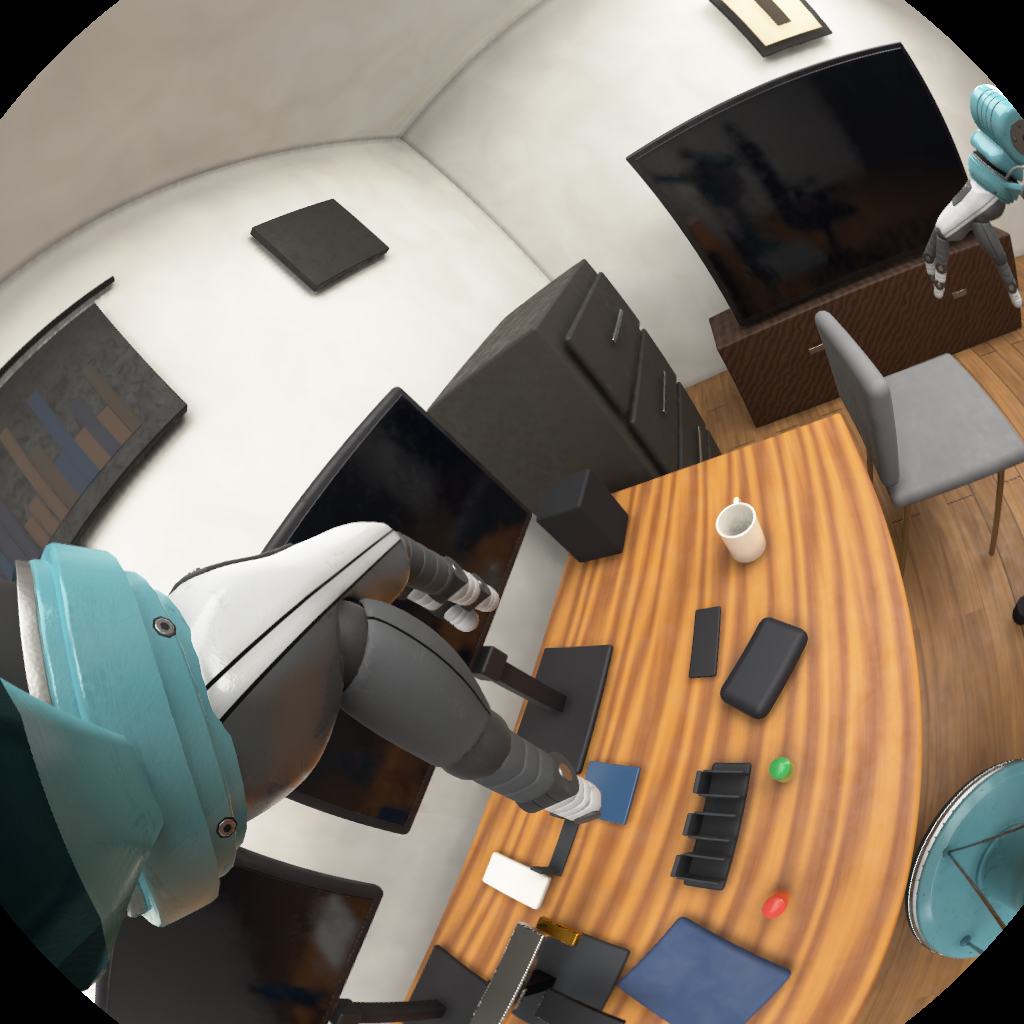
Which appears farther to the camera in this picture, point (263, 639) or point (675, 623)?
point (675, 623)

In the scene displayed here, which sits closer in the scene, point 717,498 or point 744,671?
point 744,671

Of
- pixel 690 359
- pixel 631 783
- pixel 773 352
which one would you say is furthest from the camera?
pixel 690 359

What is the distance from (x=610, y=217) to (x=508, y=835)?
2.68 m

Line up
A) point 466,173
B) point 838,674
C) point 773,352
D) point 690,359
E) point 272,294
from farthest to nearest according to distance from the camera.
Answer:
point 690,359 > point 466,173 > point 773,352 > point 272,294 > point 838,674

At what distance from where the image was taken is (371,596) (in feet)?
0.31

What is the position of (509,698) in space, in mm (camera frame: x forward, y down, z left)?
(1162, 604, 8)

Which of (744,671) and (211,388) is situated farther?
(211,388)

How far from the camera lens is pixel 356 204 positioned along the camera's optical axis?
4.039 feet

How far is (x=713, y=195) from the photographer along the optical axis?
1.04 metres

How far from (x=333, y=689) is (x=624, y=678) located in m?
0.69

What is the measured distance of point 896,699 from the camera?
28.2 centimetres

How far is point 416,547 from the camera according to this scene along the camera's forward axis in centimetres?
14.6

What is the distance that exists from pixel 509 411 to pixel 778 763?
94.5cm

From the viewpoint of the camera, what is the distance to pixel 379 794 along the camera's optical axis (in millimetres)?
399

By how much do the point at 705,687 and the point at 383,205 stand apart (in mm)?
2096

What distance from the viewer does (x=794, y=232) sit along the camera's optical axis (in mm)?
1003

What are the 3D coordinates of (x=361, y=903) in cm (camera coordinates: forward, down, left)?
(30.8, 53.6, 20.6)

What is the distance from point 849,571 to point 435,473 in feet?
2.28

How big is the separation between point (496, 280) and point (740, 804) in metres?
2.17

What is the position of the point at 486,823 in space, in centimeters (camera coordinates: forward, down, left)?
(59.7, 61.7, 5.1)

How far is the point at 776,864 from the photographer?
0.846ft

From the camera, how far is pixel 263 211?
91.0 centimetres
